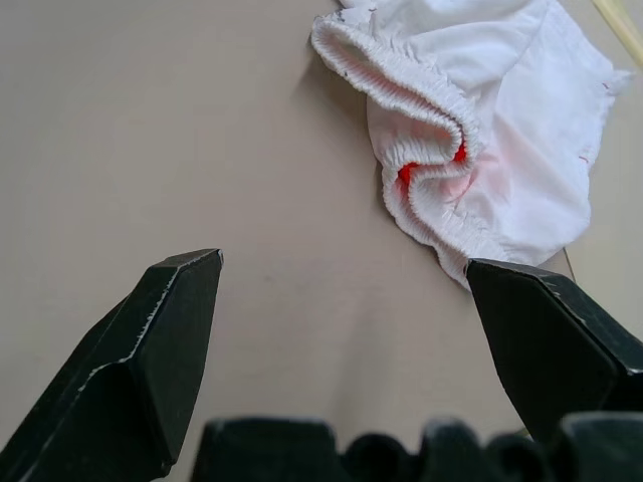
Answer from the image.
From the camera, how far is point <571, 269>?
(A) 18.1 cm
(B) 43.7 cm
(C) 28.1 cm
(D) 67.9 cm
(C)
Estimate the true distance between point <571, 269> and point <306, 53>.
(A) 23.4 cm
(B) 6.9 cm
(C) 3.7 cm
(D) 12.7 cm
(A)
What depth would a depth sensor at the camera report for point <575, 309>?
(A) 3.1 cm
(B) 6.5 cm
(B)
i need the depth for point <326, 358>
(A) 8.0 cm
(B) 35.6 cm
(C) 16.9 cm
(C)
I'd like the distance from the camera to point <466, 194>.
(A) 43.7 cm
(B) 11.6 cm
(C) 5.9 cm
(D) 22.5 cm
(D)
What is the distance between the camera and point <597, 308>?
(A) 4.6 cm
(B) 9.4 cm
(C) 6.6 cm
(D) 13.4 cm
(C)
